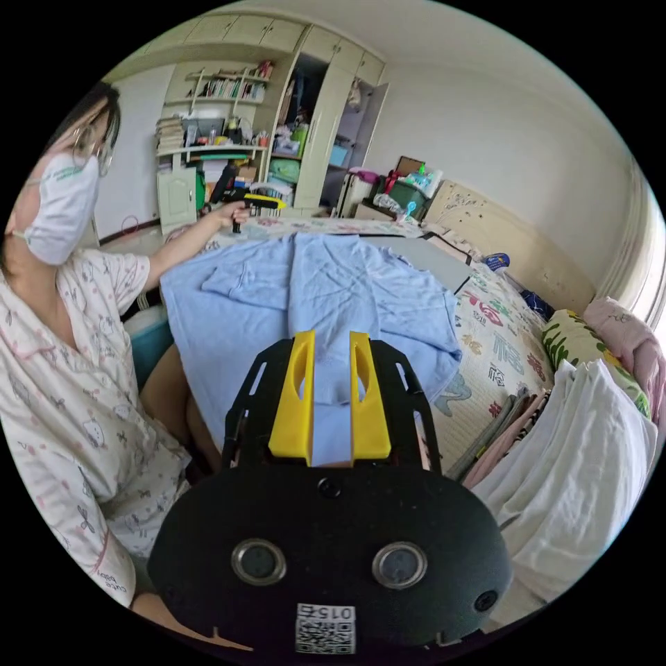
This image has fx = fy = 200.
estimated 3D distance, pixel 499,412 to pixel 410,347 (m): 0.304
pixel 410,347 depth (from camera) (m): 0.428
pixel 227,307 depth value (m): 0.376
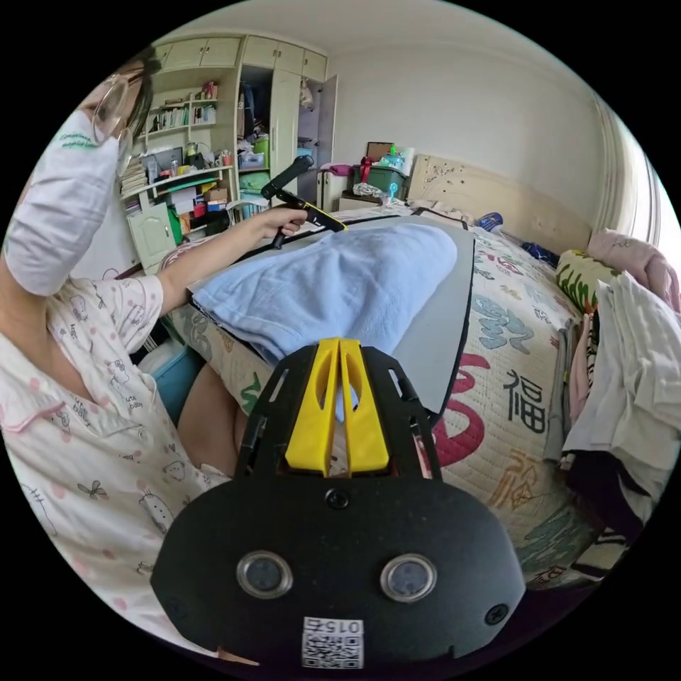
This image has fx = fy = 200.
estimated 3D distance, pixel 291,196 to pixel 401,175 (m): 2.569
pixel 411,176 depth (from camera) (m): 2.018
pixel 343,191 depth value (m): 2.194
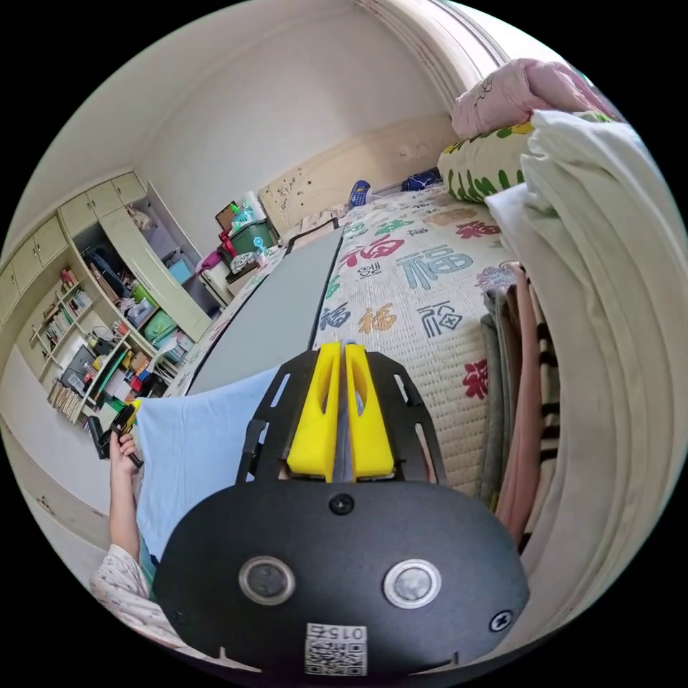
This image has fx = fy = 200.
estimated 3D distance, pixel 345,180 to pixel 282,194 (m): 0.790
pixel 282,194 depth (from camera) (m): 1.991
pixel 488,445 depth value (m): 0.168
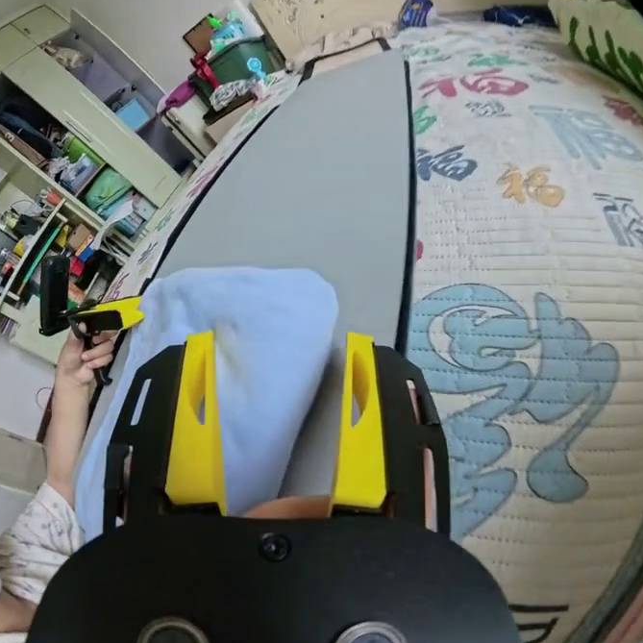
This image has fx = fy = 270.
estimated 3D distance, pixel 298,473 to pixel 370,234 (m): 0.245
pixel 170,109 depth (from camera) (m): 1.801
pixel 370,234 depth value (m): 0.290
